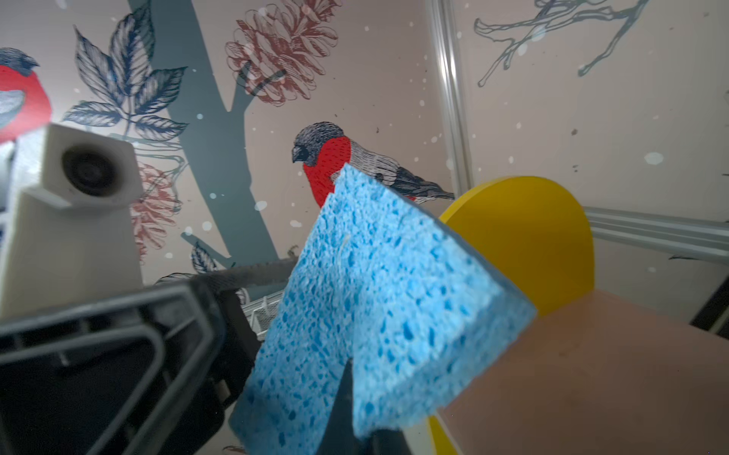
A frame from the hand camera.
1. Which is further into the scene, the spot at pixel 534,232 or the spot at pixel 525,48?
The spot at pixel 525,48.
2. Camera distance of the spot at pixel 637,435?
13.9 cm.
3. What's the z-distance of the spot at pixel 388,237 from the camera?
7.8 cm.
